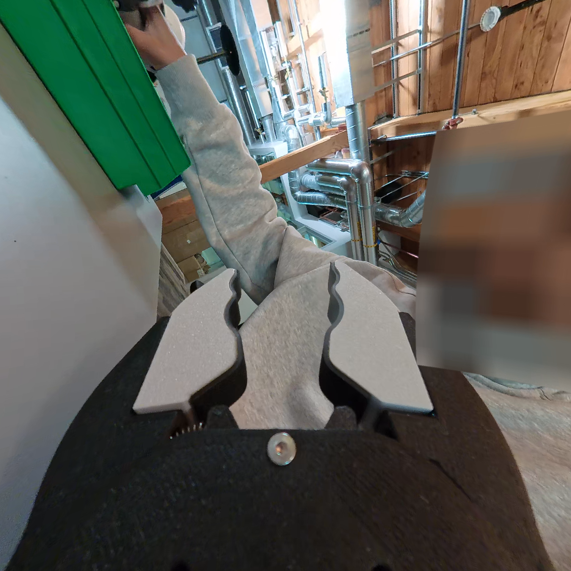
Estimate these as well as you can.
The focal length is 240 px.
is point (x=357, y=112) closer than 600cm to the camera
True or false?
True.
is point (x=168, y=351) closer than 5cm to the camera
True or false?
False.
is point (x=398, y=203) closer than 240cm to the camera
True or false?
False.
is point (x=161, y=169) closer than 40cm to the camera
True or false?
True.
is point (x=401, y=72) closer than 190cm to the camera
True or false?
False.
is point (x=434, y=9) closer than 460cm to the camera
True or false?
True.
